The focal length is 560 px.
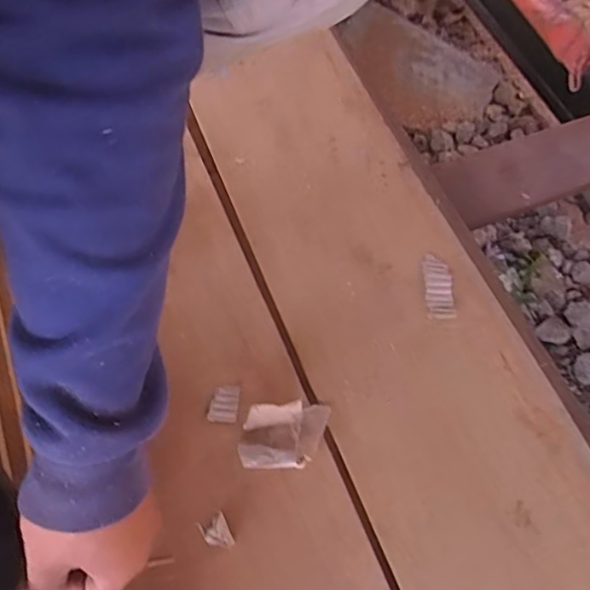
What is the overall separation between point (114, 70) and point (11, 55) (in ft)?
0.135

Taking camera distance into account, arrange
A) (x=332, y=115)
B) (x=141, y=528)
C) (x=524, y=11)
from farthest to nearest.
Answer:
1. (x=524, y=11)
2. (x=332, y=115)
3. (x=141, y=528)

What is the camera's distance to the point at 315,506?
1.441 feet

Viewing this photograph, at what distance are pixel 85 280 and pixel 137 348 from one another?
0.175 feet

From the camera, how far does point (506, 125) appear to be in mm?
1741

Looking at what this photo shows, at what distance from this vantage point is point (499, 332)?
0.504m

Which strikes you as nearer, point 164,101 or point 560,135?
point 164,101

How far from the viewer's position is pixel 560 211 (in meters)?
1.633

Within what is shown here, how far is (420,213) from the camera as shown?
0.557 meters

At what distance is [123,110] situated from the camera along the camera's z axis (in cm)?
23.8

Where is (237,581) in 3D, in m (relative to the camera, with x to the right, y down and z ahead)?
(-0.042, 0.210, 0.413)

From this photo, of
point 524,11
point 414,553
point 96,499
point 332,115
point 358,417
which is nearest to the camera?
point 96,499

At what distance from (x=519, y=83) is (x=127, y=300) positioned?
180.5 centimetres

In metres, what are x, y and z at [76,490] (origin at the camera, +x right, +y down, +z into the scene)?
(-0.118, 0.105, 0.302)

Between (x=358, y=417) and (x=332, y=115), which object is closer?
(x=358, y=417)

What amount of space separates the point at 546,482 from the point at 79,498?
0.352 m

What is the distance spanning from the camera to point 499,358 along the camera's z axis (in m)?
0.494

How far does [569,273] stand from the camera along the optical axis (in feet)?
5.113

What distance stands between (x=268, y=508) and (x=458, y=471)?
6.08 inches

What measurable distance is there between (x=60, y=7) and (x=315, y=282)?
33.9cm

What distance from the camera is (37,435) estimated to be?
0.297 metres

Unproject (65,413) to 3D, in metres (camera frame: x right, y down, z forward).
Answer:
(-0.116, 0.060, 0.285)

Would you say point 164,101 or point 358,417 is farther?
point 358,417
